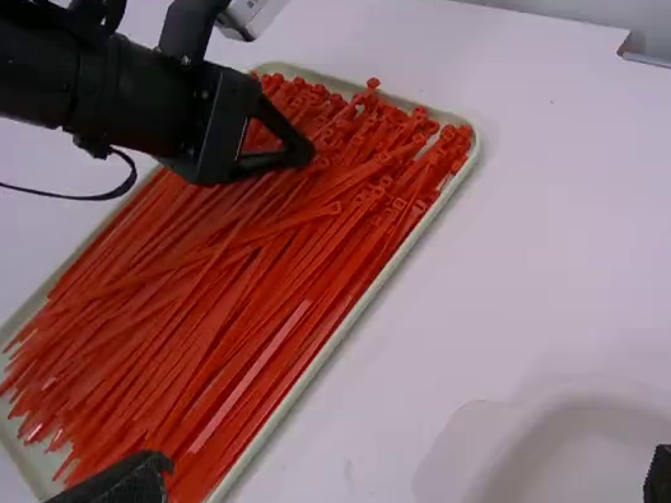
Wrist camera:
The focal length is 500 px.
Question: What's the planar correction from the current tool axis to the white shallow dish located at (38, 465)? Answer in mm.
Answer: 252 to the left and 180 down

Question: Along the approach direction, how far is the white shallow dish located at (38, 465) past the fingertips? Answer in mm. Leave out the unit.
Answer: 181

